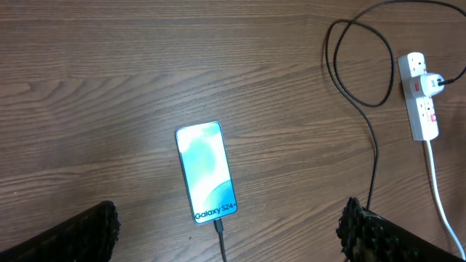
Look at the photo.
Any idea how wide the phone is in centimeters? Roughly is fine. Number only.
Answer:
7
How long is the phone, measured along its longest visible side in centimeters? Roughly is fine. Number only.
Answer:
16
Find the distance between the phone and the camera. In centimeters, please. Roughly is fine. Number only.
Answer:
39
